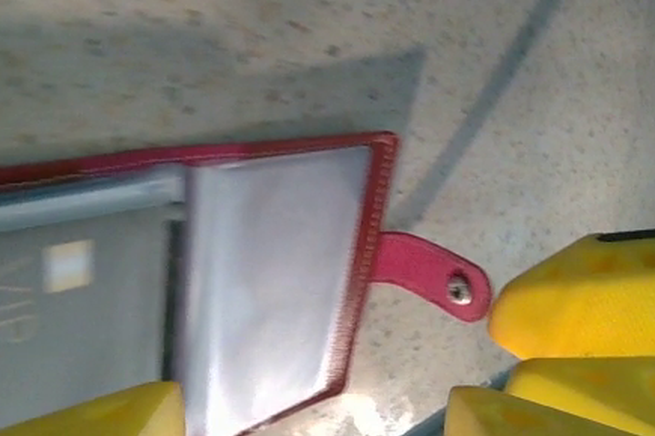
If the gripper needs to retreat from the grey credit card @ x=50, y=320, does it go right or left from the camera's viewpoint?
right
To separate the grey credit card @ x=50, y=320 from the gripper, is it good advice to move the grey credit card @ x=50, y=320 toward the camera image's left?
yes
